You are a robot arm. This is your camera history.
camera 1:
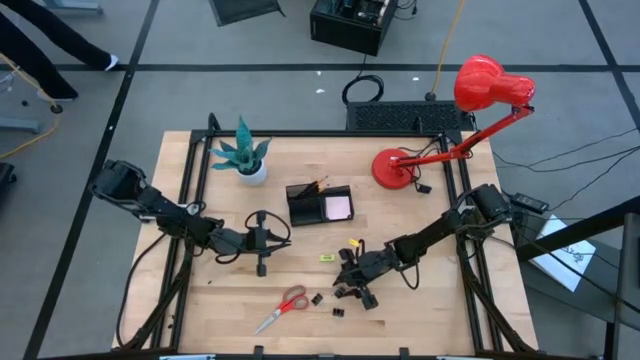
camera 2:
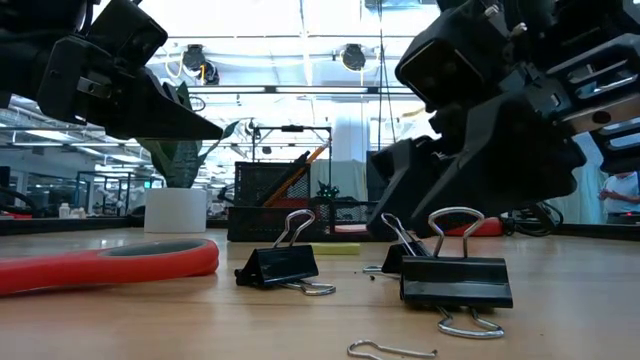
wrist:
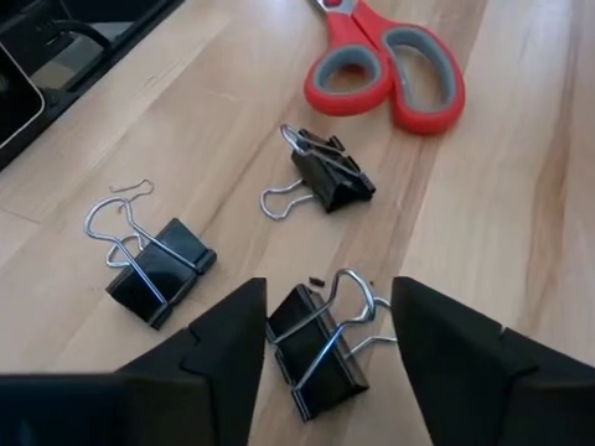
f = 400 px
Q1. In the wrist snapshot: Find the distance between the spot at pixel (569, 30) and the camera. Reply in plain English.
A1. The spot at pixel (569, 30) lies at roughly 20.5 centimeters from the camera.

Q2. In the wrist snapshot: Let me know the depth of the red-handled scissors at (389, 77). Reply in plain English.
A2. Relative to the camera, the red-handled scissors at (389, 77) sit at a depth of 17.4 centimeters.

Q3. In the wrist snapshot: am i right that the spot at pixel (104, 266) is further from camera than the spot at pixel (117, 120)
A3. No.

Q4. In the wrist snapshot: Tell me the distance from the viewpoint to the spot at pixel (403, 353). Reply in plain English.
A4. From the look of it, the spot at pixel (403, 353) is 9.6 centimeters from the camera.

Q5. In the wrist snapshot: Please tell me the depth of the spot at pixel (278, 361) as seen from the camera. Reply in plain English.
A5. The spot at pixel (278, 361) has a depth from the camera of 12.0 centimeters.

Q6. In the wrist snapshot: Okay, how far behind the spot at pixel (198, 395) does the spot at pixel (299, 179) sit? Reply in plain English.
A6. The spot at pixel (299, 179) sits deeper in the scene than the spot at pixel (198, 395), by 11.1 centimeters.

